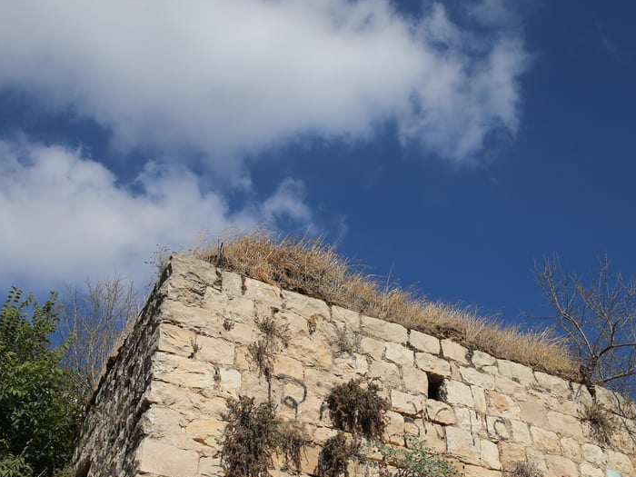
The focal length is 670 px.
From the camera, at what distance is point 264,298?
278 inches

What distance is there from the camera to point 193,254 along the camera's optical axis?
7.24 meters

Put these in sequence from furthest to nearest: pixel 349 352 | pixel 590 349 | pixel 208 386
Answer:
pixel 590 349 > pixel 349 352 > pixel 208 386

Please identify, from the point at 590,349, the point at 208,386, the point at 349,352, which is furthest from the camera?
the point at 590,349

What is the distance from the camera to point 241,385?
630 cm

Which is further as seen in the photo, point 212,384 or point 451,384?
point 451,384

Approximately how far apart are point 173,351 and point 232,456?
111 centimetres

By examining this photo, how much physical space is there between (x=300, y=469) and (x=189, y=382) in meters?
1.32

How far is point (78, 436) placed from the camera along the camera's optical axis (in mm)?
8193

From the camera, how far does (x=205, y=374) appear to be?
6.17 m

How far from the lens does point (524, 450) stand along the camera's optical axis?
7.60 meters

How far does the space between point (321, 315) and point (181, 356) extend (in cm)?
180

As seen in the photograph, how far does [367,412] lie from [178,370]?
201 centimetres

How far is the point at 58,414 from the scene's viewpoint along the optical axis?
7.79 meters

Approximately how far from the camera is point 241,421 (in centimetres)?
601

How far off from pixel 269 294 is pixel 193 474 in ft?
7.21

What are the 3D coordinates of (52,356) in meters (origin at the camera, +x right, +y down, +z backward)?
(-3.36, 1.50, -8.25)

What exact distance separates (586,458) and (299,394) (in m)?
3.93

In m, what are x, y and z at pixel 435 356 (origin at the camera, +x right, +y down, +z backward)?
(1.38, 1.40, -7.82)

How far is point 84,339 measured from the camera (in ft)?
48.0

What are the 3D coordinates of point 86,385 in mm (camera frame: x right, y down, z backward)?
(-4287, 2745, -12082)

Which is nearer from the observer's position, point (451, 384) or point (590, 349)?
point (451, 384)

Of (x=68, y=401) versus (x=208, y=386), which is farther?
(x=68, y=401)
